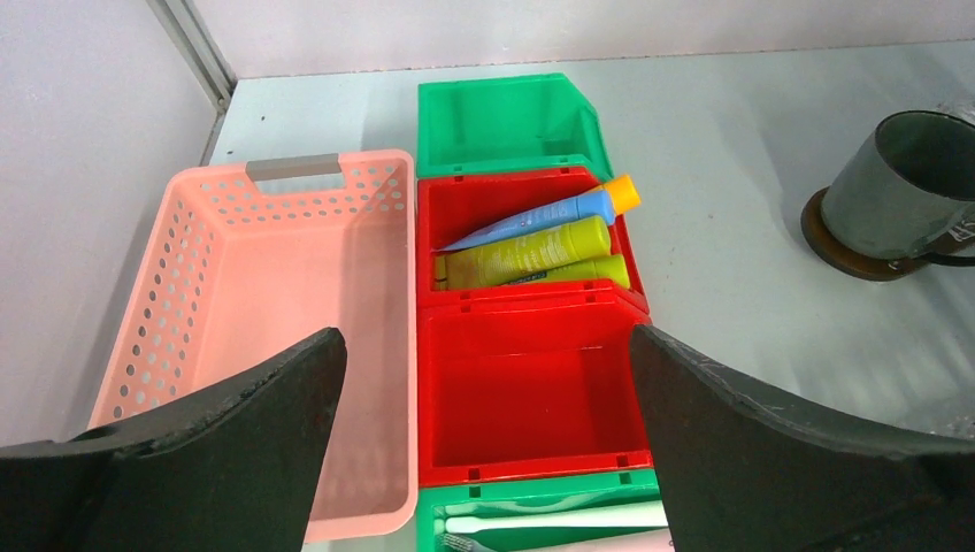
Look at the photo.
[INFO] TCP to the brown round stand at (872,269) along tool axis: 18.8 cm
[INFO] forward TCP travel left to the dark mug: 19.4 cm
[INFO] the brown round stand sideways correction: Right 32.3 cm
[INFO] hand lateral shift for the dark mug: Right 30.4 cm
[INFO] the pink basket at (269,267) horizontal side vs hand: Left
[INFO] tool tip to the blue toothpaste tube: 25.5 cm
